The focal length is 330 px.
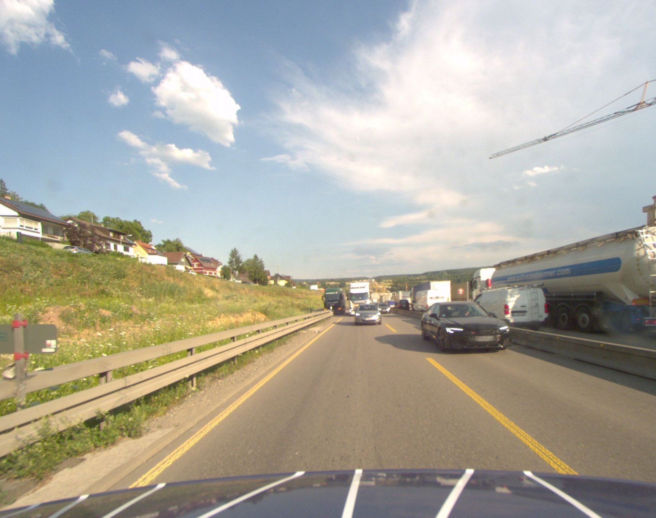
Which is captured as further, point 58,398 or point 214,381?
point 214,381

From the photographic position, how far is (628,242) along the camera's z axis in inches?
406

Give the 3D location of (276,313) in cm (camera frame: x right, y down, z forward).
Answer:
(-438, 490, 2925)

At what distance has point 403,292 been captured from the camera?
2776 inches

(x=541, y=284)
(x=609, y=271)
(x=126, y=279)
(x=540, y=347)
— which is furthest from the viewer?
(x=126, y=279)

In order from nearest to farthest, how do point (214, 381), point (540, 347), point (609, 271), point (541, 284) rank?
point (214, 381), point (540, 347), point (609, 271), point (541, 284)

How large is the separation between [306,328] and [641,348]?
14.4 meters

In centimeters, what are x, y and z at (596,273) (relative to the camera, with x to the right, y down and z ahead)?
(999, 51, 1125)

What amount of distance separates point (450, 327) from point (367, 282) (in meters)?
32.4

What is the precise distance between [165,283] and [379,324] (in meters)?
28.3

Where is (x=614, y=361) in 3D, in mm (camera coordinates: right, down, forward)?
(5740, 2020, 5788)

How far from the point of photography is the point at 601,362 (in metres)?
6.09

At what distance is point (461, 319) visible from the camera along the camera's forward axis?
9994mm

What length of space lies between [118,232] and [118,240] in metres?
2.09

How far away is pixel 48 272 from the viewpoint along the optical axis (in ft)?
85.9

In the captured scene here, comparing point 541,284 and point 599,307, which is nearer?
point 599,307

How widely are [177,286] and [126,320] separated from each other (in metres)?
23.3

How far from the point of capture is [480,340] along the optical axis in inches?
356

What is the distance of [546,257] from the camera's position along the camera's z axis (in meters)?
15.5

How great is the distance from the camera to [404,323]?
22.6m

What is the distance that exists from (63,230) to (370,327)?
231 feet

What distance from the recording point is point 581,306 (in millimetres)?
12709

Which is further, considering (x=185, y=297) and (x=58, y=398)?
(x=185, y=297)
